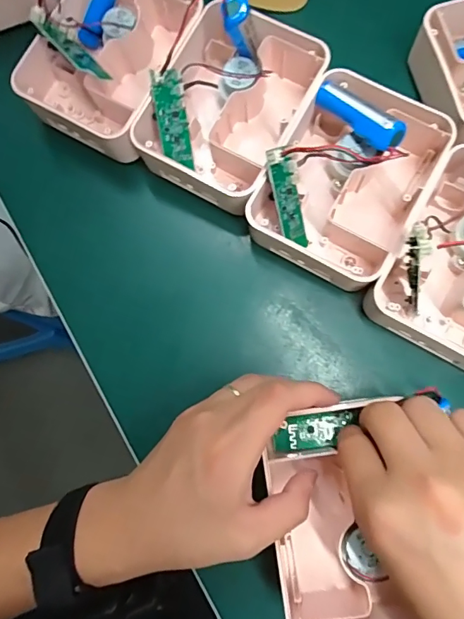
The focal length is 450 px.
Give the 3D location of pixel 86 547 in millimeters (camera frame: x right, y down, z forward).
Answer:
(-83, 135, 257)

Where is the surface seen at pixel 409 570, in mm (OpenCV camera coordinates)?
(76, 111, 193)

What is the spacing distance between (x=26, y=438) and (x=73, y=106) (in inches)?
40.97

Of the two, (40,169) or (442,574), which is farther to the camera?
(40,169)

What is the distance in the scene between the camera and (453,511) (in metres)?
0.191

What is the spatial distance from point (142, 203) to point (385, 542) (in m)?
0.271

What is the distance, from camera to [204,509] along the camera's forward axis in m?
0.245

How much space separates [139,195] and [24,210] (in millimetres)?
86

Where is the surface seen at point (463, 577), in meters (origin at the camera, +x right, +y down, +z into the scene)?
(0.095, 0.110, 0.186)

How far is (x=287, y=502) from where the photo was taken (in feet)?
0.845

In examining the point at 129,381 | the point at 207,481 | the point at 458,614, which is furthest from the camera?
the point at 129,381

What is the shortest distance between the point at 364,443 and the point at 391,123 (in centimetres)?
19.1

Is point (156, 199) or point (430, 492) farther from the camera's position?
point (156, 199)

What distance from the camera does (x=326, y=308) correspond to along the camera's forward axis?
0.329 m

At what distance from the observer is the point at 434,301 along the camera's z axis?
0.315 m

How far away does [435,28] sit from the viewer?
0.310 meters

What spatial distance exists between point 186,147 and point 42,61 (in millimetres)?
129

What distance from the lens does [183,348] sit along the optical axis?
0.331m

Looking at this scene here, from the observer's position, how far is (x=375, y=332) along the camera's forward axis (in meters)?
0.325

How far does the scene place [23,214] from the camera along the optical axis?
33.9 cm

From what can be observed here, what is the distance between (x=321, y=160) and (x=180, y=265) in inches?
5.15

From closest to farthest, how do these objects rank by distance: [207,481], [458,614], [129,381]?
[458,614] → [207,481] → [129,381]

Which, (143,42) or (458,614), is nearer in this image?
(458,614)
